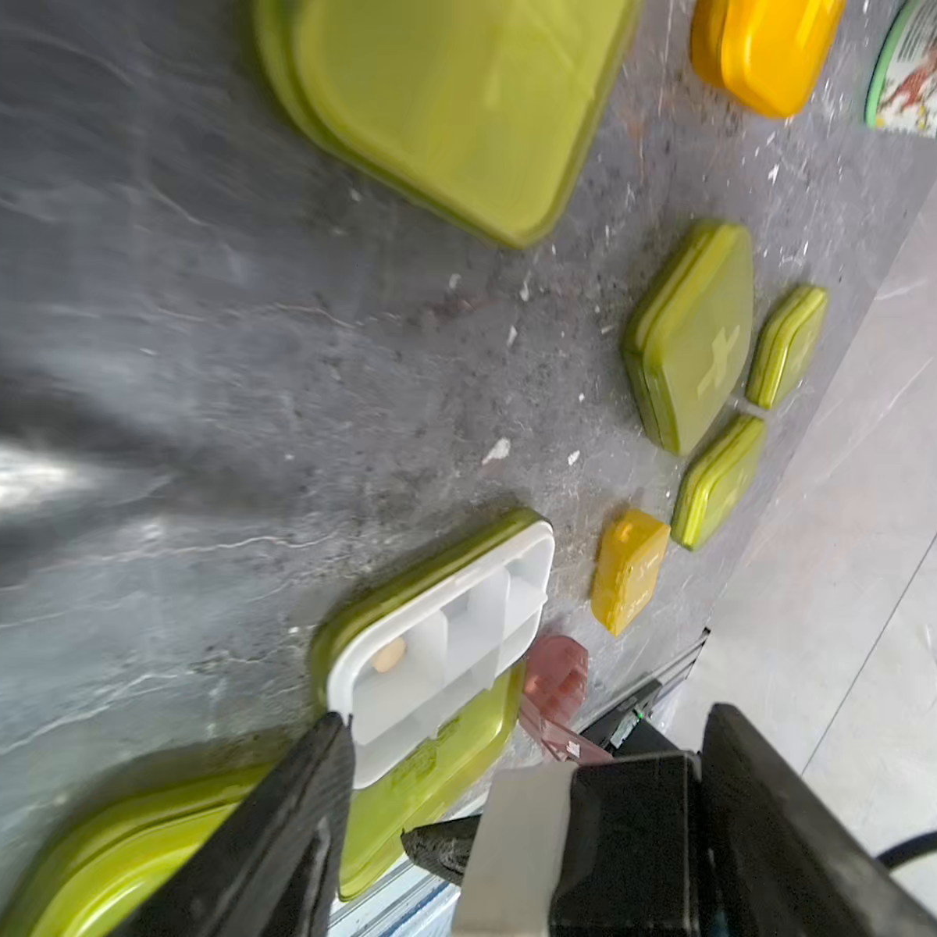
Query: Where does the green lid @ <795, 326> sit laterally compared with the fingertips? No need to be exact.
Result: 17 centimeters right
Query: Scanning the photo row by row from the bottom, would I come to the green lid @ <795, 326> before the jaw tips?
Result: no
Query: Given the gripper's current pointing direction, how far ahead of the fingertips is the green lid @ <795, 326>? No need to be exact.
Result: 27 centimeters
